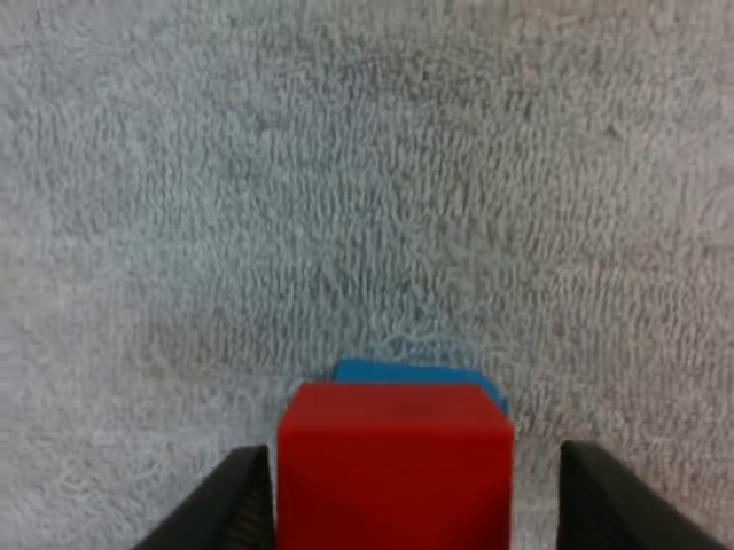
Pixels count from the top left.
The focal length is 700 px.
- Compute the depth of the red cube near x=393, y=458 in camera coordinates. I need it in centimeters. Roughly is fine. Reply in plain English.
- From the look of it, the red cube near x=393, y=458 is 10 cm from the camera.
- Depth estimate for the surface at x=546, y=526, please. I need it in centimeters. Roughly is fine. Reply in plain English.
- From the look of it, the surface at x=546, y=526 is 20 cm from the camera.
- Tell me the distance from the camera to the surface at x=98, y=486. I need it in centimeters. Roughly is fine. Reply in plain English.
- The camera is separated from the surface at x=98, y=486 by 19 cm.
- How far away does the surface at x=345, y=87 sit from the point where this was shot in centimeters? Roughly is fine. Reply in plain English.
- The estimated depth of the surface at x=345, y=87 from the camera is 18 cm.
